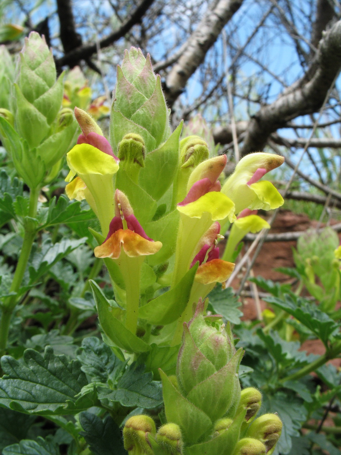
Estimate the actual length of the flower cluster at pixel <159, 207>. Answer in a sentence.
End to end, the flower cluster at pixel <159, 207> spans about 6.1 cm.

In the actual world, the flower cluster at pixel <159, 207> is how far from the pink flower lip at pixel <200, 190>? Answer in a sentence.
The distance of the flower cluster at pixel <159, 207> from the pink flower lip at pixel <200, 190> is about 1.5 cm.

What's the biggest dimension of the flower bud at pixel <139, 102>? Answer in a sentence.
The maximum extent of the flower bud at pixel <139, 102> is roughly 2.2 cm.

Give the depth of the green leaf at pixel <161, 166> relative to the camera. Answer in a sentence.
From the viewpoint of this photo, the green leaf at pixel <161, 166> is 10.8 cm away.

